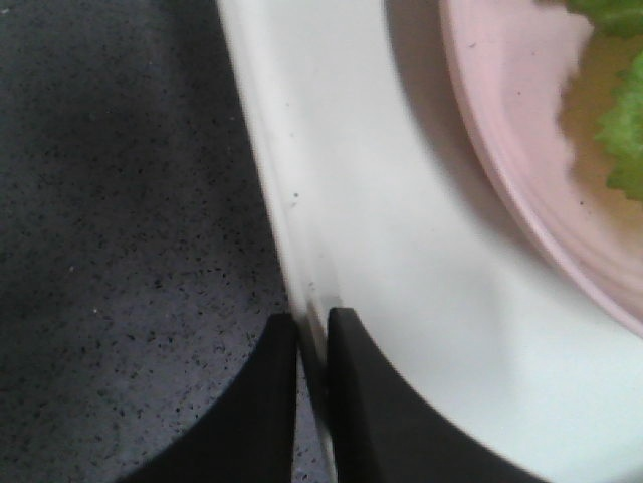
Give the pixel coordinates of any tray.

(382, 201)

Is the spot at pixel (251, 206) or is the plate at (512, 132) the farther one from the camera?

The spot at pixel (251, 206).

